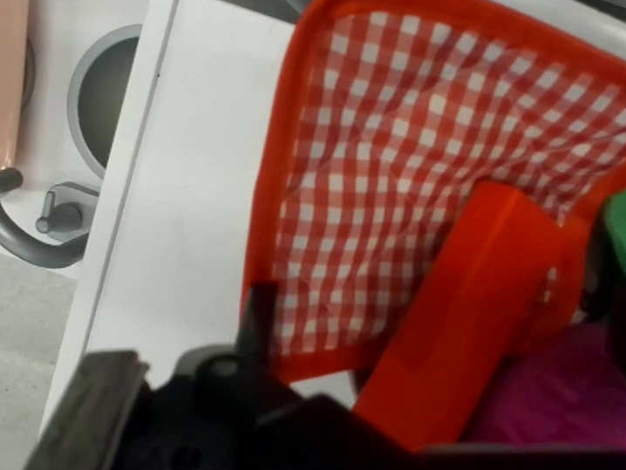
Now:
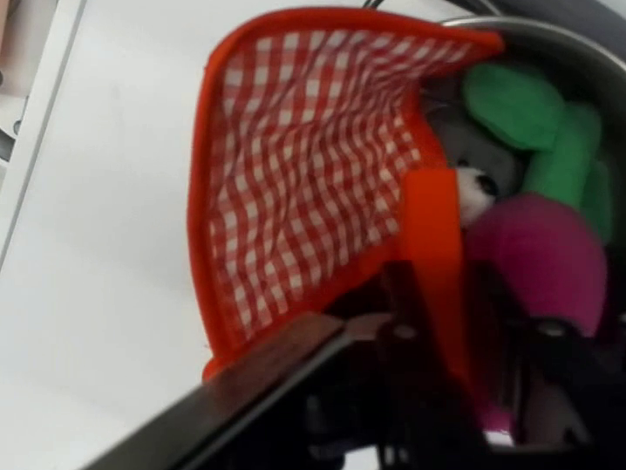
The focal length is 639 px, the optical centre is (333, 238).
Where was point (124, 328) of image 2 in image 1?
hidden
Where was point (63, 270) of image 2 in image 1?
hidden
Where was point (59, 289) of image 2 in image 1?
hidden
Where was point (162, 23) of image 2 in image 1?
[225, 149]
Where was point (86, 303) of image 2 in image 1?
hidden
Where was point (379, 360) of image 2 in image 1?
on the gripper
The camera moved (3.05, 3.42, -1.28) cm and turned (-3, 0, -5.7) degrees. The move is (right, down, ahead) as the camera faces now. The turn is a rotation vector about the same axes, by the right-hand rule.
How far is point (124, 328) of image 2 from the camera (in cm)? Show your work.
Match in image 1: hidden, so can't triangulate
Depth by eye ≈ 27.9 cm
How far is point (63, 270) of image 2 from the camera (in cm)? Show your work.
Match in image 1: hidden, so can't triangulate
Depth by eye ≈ 27.8 cm
